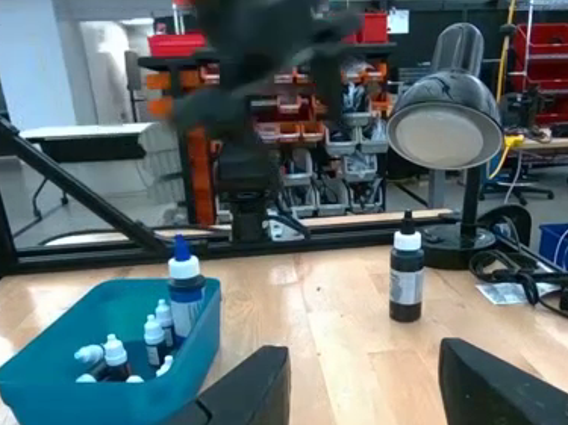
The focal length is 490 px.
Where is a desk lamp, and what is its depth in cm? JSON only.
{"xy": [446, 135], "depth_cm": 53.8}
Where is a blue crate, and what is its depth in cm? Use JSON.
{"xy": [82, 419], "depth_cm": 34.1}
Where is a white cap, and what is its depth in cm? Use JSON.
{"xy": [115, 356], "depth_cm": 40.1}
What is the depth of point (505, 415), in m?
0.076
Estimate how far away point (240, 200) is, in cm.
73.3
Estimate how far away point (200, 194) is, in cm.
261.2
